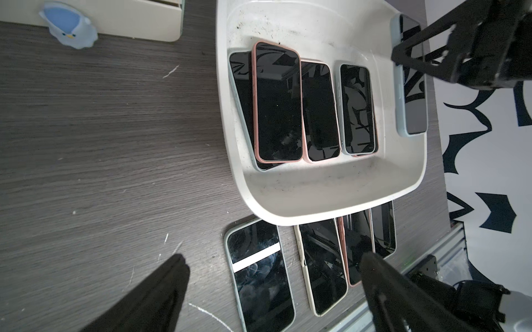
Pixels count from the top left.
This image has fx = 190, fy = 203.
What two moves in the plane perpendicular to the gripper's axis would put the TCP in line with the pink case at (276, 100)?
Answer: Move the gripper 8 mm right and 42 mm up.
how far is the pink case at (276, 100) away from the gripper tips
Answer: Looks like 198 mm.
